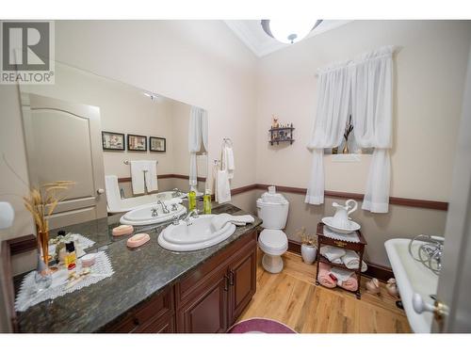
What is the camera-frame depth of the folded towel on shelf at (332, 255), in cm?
166.0
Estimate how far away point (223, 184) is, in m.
1.760
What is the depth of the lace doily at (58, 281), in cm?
65.1
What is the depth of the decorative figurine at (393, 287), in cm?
154.9
